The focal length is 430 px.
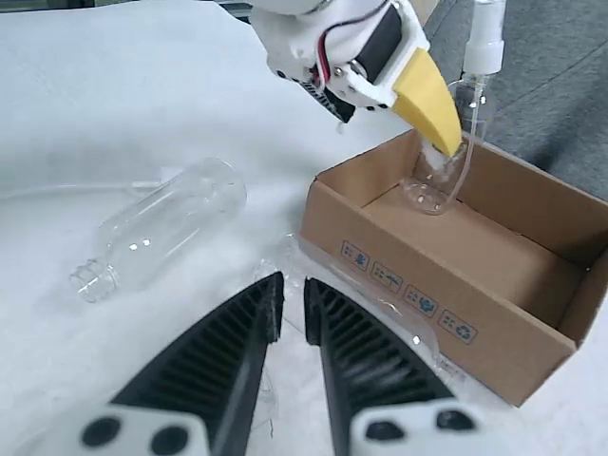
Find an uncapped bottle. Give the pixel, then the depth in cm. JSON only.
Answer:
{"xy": [162, 229], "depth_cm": 27.7}

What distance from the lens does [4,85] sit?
1.230 feet

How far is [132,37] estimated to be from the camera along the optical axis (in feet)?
1.652

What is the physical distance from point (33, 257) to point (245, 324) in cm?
18.9

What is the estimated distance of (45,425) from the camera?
17.8 centimetres

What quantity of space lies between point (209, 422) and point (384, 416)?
0.105 feet

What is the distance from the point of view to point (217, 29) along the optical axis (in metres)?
0.572

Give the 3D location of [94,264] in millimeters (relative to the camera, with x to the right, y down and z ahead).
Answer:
(-125, 21, 245)

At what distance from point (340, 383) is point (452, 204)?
10.66 inches

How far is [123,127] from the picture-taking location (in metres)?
0.358

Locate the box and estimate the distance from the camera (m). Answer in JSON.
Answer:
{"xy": [456, 275], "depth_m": 0.204}

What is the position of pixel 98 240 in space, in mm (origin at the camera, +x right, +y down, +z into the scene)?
(-130, 8, 260)

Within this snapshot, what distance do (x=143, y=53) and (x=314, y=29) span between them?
0.365m

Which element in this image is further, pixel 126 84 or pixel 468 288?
pixel 126 84

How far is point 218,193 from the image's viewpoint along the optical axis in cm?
31.5

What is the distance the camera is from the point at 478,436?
7.4 centimetres

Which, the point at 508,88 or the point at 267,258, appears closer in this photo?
the point at 267,258

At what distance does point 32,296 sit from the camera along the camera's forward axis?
223 mm

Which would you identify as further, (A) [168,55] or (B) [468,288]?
(A) [168,55]
